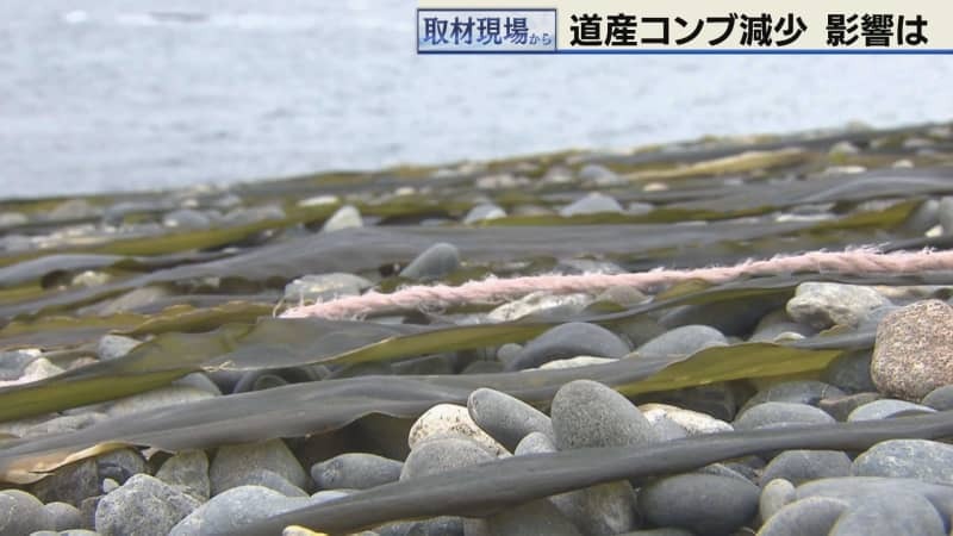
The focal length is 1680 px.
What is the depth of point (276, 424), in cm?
115.9
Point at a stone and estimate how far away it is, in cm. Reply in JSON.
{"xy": [570, 346], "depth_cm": 131.0}
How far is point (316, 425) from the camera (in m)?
1.164
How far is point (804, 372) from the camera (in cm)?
121.6
